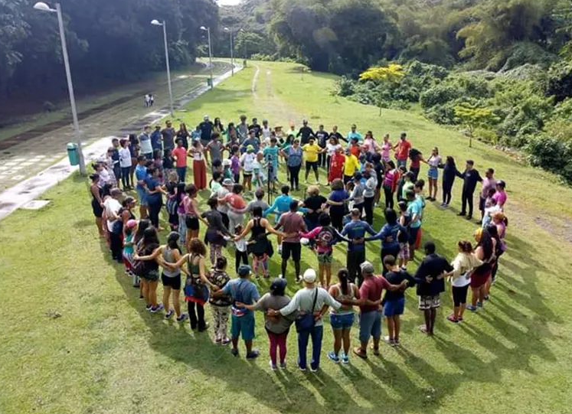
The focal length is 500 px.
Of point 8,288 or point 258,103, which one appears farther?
point 258,103

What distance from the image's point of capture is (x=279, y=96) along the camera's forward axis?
37742 mm

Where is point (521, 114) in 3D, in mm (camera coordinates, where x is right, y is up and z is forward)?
(13056, 5130, 27703)

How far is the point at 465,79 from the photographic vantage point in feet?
122

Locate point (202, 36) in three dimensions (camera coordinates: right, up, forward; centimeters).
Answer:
(-891, 1823, 5330)

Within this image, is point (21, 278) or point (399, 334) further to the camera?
point (21, 278)

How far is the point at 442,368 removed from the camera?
737 cm

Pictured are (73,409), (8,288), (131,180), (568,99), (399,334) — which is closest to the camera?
(73,409)

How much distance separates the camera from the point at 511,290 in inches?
386

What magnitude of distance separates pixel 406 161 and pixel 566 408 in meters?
11.2

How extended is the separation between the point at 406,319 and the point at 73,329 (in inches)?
220

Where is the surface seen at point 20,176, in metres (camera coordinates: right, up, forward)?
(-9.31, 1.07, 17.46)

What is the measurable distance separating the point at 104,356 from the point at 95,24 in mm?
36920

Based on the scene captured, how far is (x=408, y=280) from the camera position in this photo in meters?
7.35

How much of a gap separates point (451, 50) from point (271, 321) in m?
57.7

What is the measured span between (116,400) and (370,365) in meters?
3.60

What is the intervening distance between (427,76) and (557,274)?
114 feet

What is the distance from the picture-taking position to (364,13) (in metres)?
54.7

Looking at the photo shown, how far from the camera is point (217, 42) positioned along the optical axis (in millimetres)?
68384

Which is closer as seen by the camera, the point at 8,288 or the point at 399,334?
the point at 399,334

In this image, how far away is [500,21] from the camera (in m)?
47.6

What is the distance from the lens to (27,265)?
10504 mm

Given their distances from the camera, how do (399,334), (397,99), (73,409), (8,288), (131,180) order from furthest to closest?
(397,99)
(131,180)
(8,288)
(399,334)
(73,409)
